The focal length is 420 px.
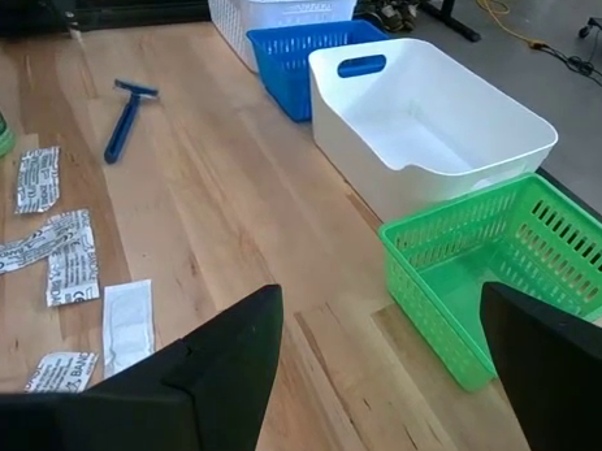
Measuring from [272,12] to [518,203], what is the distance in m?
0.332

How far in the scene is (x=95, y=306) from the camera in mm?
287

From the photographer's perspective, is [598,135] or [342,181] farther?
[598,135]

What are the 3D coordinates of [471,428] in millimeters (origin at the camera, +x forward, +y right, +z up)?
(235, 99, -119)

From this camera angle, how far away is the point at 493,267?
12.49 inches

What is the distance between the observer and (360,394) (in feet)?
0.816

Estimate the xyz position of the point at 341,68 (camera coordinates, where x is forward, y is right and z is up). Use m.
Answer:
(0.406, 0.040, 0.152)

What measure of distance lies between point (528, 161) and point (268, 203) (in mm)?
208

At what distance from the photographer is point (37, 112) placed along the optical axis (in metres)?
0.437

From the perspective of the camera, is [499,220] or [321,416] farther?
[499,220]

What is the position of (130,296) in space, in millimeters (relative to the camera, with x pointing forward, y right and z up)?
(291, -111, -47)

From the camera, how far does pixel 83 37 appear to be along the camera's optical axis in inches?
22.07

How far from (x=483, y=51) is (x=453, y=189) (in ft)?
9.661

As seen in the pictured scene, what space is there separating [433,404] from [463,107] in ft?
0.911

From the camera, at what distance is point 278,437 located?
232 mm

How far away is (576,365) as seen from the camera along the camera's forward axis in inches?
2.54

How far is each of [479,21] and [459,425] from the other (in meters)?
3.584

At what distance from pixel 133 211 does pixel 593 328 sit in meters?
0.335

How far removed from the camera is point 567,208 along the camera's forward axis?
0.951 feet

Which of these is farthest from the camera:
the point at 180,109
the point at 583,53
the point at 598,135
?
the point at 583,53

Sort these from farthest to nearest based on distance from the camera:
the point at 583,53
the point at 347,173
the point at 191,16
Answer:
the point at 583,53, the point at 191,16, the point at 347,173

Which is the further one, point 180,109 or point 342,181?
point 180,109

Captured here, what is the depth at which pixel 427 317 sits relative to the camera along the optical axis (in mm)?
252
